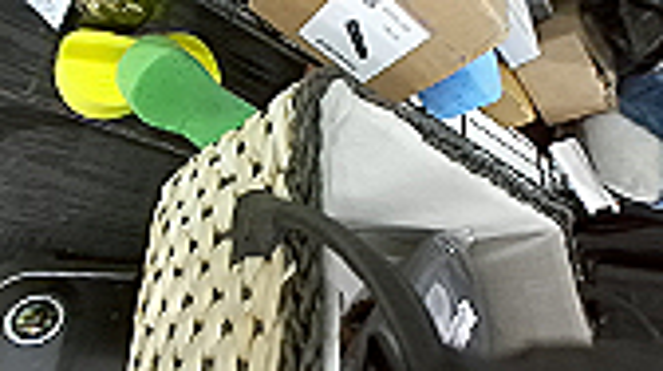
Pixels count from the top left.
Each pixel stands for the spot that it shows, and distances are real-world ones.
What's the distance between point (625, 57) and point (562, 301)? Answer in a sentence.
Measured in 3D, the distance from point (625, 57) to point (562, 301) is 31.1 cm.

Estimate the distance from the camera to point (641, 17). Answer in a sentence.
Point (641, 17) sits 39.6 cm from the camera.

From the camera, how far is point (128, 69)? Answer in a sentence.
The camera is separated from point (128, 69) by 45.1 cm.

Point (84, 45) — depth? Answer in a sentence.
Seen from the camera, point (84, 45) lies at a depth of 47.7 cm.

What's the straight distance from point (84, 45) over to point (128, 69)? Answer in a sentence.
The Euclidean distance from point (84, 45) to point (128, 69) measures 8.9 cm.

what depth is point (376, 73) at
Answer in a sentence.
Point (376, 73) appears at a camera distance of 31.2 cm.

